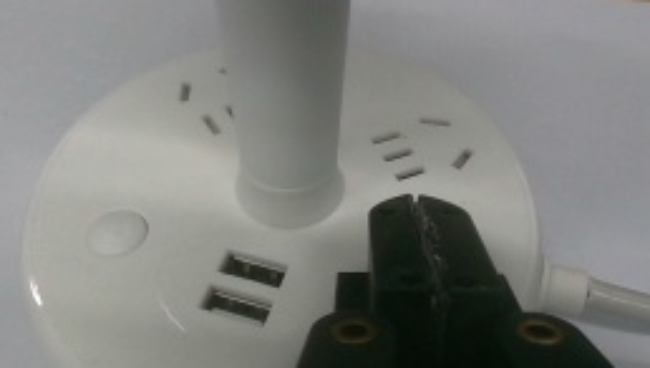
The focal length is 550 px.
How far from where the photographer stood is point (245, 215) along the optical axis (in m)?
0.122

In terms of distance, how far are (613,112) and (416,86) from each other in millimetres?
86

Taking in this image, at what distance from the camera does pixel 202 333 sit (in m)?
0.105

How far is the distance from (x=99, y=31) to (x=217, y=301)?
14.5cm

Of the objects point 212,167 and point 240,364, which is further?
point 212,167

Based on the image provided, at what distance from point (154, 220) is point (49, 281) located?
24 mm

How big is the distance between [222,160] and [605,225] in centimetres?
11.4

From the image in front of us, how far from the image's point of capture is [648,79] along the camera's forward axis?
0.674 feet

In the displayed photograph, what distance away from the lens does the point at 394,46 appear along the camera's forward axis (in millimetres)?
213

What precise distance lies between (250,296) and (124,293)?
0.98 inches

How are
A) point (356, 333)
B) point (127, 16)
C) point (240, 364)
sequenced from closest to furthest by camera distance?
point (356, 333) < point (240, 364) < point (127, 16)

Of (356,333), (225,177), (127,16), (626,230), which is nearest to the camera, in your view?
(356,333)

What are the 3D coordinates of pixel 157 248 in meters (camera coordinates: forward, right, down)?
(0.117, -0.035, 0.014)

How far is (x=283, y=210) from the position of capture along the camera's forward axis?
0.118 m

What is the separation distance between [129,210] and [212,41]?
0.106 metres

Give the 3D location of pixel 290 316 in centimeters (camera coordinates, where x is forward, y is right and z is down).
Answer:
(10.7, -0.7, 2.6)

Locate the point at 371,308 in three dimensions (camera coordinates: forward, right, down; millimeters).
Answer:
(81, 7, 19)

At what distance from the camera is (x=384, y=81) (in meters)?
0.157

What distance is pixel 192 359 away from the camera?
0.334ft

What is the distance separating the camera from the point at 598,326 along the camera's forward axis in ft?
0.458

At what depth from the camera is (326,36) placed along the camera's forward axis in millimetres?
91

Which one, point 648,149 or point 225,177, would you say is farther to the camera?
point 648,149

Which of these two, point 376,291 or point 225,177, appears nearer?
point 376,291
